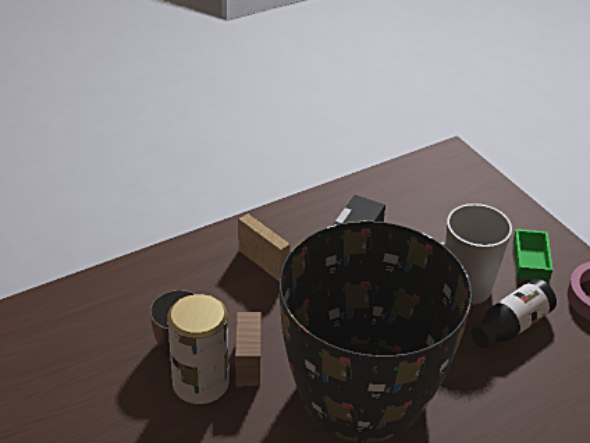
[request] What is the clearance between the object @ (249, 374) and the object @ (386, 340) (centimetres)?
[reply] 3.4
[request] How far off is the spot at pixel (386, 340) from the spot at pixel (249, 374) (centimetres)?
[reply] 17.8
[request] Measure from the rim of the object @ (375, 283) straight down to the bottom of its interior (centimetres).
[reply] 17.5
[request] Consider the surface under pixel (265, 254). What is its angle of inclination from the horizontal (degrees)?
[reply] 90
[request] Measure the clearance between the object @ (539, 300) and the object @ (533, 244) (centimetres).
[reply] 3.7
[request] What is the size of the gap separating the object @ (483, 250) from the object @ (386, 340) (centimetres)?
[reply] 7.5
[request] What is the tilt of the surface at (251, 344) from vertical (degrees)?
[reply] 90
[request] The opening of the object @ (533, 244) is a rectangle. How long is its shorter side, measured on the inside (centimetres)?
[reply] 3.8
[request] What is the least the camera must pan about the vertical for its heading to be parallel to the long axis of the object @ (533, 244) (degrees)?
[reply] 4
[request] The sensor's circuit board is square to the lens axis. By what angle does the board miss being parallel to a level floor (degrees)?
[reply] 49
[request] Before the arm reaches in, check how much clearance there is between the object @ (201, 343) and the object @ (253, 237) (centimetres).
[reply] 16.6
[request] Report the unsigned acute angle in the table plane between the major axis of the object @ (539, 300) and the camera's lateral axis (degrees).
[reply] 39
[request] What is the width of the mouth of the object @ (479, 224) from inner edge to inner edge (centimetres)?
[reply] 7.7
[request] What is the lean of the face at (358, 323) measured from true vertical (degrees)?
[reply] 15
